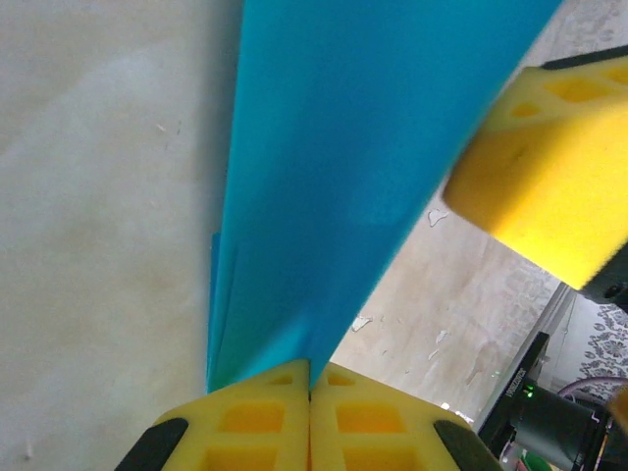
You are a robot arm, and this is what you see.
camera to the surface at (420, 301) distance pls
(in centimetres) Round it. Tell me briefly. The distance between the lens and the surface at (420, 301) is 16 centimetres.
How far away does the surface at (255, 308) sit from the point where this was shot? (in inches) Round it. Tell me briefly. Measured from the camera, the surface at (255, 308) is 3 inches away.
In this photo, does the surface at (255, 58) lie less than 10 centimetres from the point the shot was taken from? yes
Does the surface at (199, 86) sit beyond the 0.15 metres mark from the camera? no
